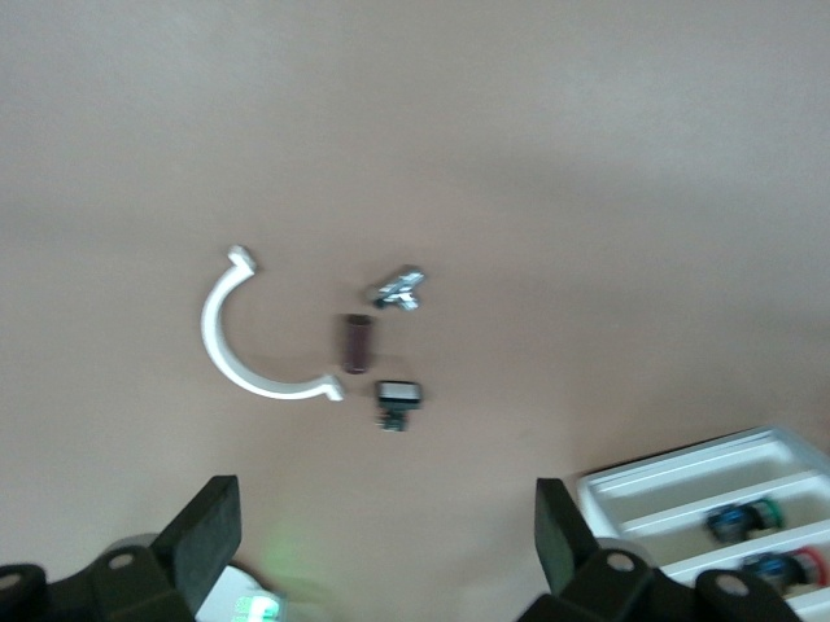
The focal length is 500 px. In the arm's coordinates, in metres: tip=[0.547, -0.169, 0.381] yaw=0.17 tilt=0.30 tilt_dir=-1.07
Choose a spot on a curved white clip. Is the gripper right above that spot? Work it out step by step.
Curved white clip: at (327, 385)
Where the gripper would land: (370, 241)
Gap right in the image: about -0.057 m
Gap up in the image: about -0.160 m
Image right, in the arm's axes = (cos(yaw), sin(yaw)) = (cos(0.17), sin(0.17)) = (0.986, 0.169)
Image up, in the arm's axes = (-sin(yaw), cos(yaw)) = (-0.169, 0.986)
Move = gap right * image right + gap up * image up = -0.057 * (0.986, 0.169) + (-0.160) * (-0.169, 0.986) = (-0.029, -0.167) m
Goal = tip + move = (0.547, -0.169) + (-0.029, -0.167) = (0.518, -0.336) m
Length of the move = sqrt((-0.029)^2 + (-0.167)^2) = 0.169 m
Lined up (within 0.02 m)? 0.169 >= 0.02, so no
